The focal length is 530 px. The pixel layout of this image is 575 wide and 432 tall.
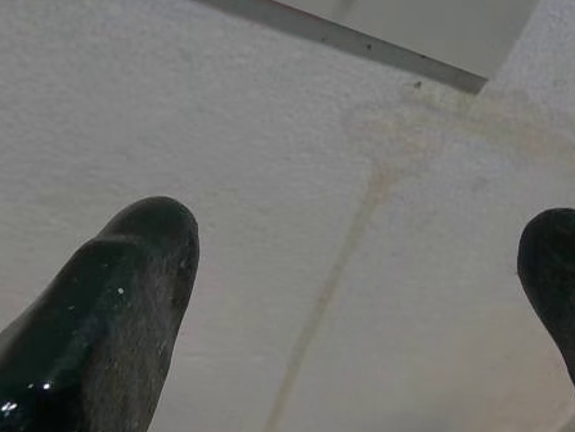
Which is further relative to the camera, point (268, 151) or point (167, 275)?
point (268, 151)

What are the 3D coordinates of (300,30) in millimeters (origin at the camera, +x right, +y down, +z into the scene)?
(6, -86, 236)

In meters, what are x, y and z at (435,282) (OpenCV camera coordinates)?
(0.101, 0.045, 0.354)

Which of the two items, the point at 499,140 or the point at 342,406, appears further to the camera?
the point at 342,406

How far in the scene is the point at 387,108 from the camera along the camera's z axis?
267 mm

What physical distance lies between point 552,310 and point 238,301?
0.26 meters

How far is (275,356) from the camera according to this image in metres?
0.38

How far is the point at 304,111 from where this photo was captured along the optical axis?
263 mm

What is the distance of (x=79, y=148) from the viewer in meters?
0.26

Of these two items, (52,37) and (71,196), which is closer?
(52,37)

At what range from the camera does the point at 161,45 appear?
9.25 inches

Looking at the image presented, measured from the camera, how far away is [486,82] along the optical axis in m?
0.27

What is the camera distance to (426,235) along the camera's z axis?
12.87 inches

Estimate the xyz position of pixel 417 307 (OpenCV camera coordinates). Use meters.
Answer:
(0.092, 0.065, 0.368)

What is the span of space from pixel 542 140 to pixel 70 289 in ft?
0.95

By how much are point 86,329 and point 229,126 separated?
20.9 cm

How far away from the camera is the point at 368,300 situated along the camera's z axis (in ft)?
1.17

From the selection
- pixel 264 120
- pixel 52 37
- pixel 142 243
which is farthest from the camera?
pixel 264 120

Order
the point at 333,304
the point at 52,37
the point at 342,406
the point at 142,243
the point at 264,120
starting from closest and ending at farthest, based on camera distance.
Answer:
the point at 142,243, the point at 52,37, the point at 264,120, the point at 333,304, the point at 342,406

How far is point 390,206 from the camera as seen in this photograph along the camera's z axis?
30.8 cm

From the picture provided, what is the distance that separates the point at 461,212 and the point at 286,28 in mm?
161

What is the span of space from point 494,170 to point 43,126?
0.24 m

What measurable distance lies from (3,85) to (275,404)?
0.29 meters
